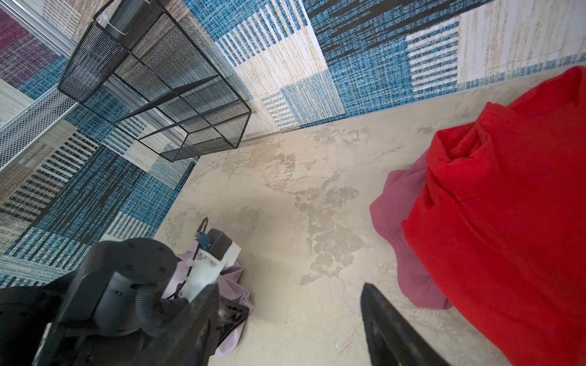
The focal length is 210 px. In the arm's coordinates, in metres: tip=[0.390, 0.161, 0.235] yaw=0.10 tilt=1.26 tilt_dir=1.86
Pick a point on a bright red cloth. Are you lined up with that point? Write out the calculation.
Bright red cloth: pixel (508, 205)
Where the gripper would land if it went straight down: (387, 345)
Offset right in the image ≈ 0.146 m
Offset up in the image ≈ 0.080 m
Image right, in the arm's axes = (cos(yaw), sin(yaw)) = (cos(0.10), sin(0.10)) = (0.995, 0.100)
Image up, in the arm's axes = (-sin(yaw), cos(yaw)) = (-0.100, 0.995)
Move = offset right * image right + offset up * image up = 0.146 * (0.995, 0.100) + 0.080 * (-0.100, 0.995) = (0.137, 0.094) m
Target = tip + move = (0.390, 0.161) + (0.137, 0.094) = (0.527, 0.255) m
Length of the move = sqrt(0.137^2 + 0.094^2) = 0.166 m
Lined up (within 0.02 m)? 0.166 >= 0.02, so no
